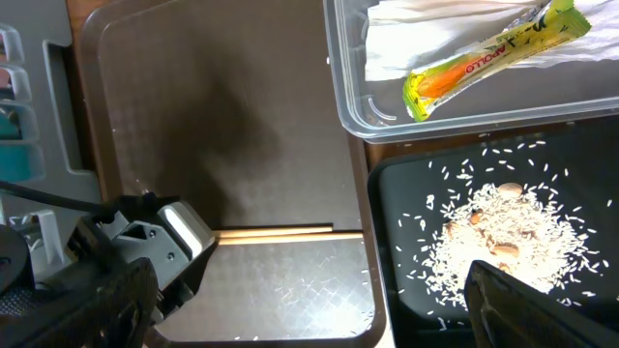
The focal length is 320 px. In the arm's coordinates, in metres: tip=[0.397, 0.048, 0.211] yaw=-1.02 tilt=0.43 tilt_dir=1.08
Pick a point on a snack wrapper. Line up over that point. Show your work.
Snack wrapper: pixel (557, 25)
Where the gripper would land: (357, 197)
Gap right in the image: about 0.144 m
Gap up in the image: about 0.136 m
Image right, in the arm's axes = (cos(yaw), sin(yaw)) = (cos(-1.02), sin(-1.02)) = (0.523, -0.852)
Image up, in the arm's axes = (-sin(yaw), cos(yaw)) = (0.852, 0.523)
Move = gap right * image right + gap up * image up = 0.144 * (0.523, -0.852) + 0.136 * (0.852, 0.523) = (0.191, -0.052) m
New position = tip + move = (0.397, 0.048) + (0.191, -0.052) = (0.588, -0.004) m
Length of the move = sqrt(0.191^2 + (-0.052)^2) = 0.198 m
Lined up already (within 0.02 m)? 0.198 >= 0.02, so no
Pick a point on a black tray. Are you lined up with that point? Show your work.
Black tray: pixel (581, 150)
Where the gripper would land: (357, 197)
Gap right in the image: about 0.182 m
Gap up in the image: about 0.046 m
Image right, in the arm's axes = (cos(yaw), sin(yaw)) = (cos(-1.02), sin(-1.02)) = (0.523, -0.852)
Image up, in the arm's axes = (-sin(yaw), cos(yaw)) = (0.852, 0.523)
Move = gap right * image right + gap up * image up = 0.182 * (0.523, -0.852) + 0.046 * (0.852, 0.523) = (0.134, -0.131) m
New position = tip + move = (0.397, 0.048) + (0.134, -0.131) = (0.531, -0.083) m
Length of the move = sqrt(0.134^2 + (-0.131)^2) = 0.187 m
Lined up (within 0.02 m)? 0.187 >= 0.02, so no
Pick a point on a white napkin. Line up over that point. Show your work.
White napkin: pixel (420, 29)
Where the gripper would land: (357, 197)
Gap right in the image: about 0.051 m
Gap up in the image: about 0.144 m
Image right, in the arm's axes = (cos(yaw), sin(yaw)) = (cos(-1.02), sin(-1.02)) = (0.523, -0.852)
Image up, in the arm's axes = (-sin(yaw), cos(yaw)) = (0.852, 0.523)
Move = gap right * image right + gap up * image up = 0.051 * (0.523, -0.852) + 0.144 * (0.852, 0.523) = (0.149, 0.032) m
New position = tip + move = (0.397, 0.048) + (0.149, 0.032) = (0.546, 0.080) m
Length of the move = sqrt(0.149^2 + 0.032^2) = 0.152 m
Lined up already (within 0.02 m)? 0.152 >= 0.02, so no
